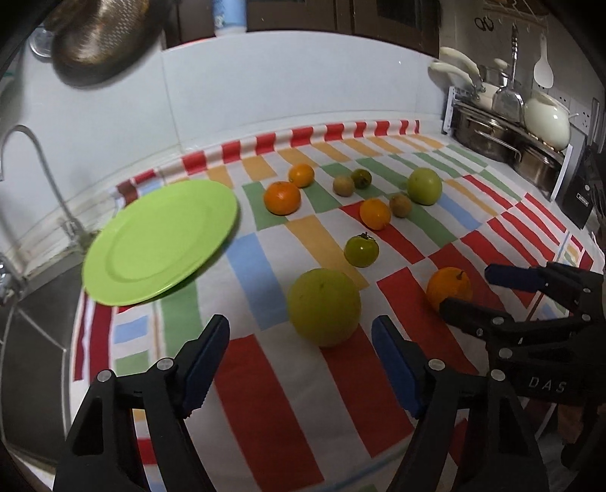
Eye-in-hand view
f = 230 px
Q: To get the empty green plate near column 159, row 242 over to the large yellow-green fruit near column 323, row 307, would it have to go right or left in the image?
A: right
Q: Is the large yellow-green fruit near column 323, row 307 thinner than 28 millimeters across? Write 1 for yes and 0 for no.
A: 0
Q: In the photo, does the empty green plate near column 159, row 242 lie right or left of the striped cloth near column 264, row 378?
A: left
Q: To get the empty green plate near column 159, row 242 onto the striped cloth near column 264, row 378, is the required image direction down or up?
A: down
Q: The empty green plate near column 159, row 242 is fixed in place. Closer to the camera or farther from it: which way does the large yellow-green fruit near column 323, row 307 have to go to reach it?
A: farther
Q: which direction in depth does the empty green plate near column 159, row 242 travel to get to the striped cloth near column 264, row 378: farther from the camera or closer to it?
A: closer
